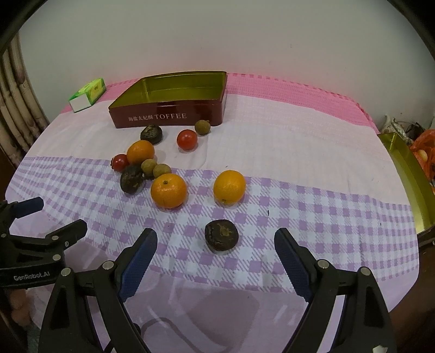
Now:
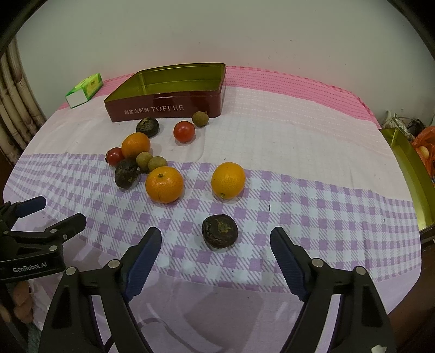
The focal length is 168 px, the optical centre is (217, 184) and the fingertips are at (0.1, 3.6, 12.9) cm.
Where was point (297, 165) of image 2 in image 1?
[296, 171]
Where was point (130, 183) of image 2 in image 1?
[135, 189]
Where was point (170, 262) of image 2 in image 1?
[174, 263]
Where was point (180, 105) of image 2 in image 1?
[183, 113]
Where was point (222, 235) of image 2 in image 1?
[224, 238]
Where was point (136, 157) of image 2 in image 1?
[142, 163]
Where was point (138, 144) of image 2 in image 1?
[143, 151]
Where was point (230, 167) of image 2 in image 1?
[231, 175]
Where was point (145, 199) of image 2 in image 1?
[150, 204]
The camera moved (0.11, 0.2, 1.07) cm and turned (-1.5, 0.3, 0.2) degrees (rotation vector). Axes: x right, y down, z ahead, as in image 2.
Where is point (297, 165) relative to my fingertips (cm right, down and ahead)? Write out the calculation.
Same point in image 1: (296, 171)
Lens distortion: small
Without the rotation = (296, 171) rotated by (1.5, -0.3, -0.2) degrees = (295, 166)
Shift in x = 295 - 297 = -2 px, too small to triangulate
Estimated depth ≈ 21.2 cm
Right of the camera ≈ 11.0 cm
Down from the camera ≈ -2.6 cm
Offset = (right, down, depth) - fingertips = (11.0, -2.6, 21.2) - (0.1, 3.6, 12.9) = (10.9, -6.2, 8.3) cm
Would the fingertips close on that exact spot? no
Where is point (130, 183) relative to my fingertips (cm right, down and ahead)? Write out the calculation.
Same point in image 1: (135, 189)
Lens distortion: too large to triangulate
Estimated depth ≈ 18.9 cm
Right of the camera ≈ -10.8 cm
Down from the camera ≈ -0.1 cm
Offset = (right, down, depth) - fingertips = (-10.8, -0.1, 18.9) - (0.1, 3.6, 12.9) = (-10.9, -3.7, 6.0) cm
Would the fingertips close on that exact spot? no
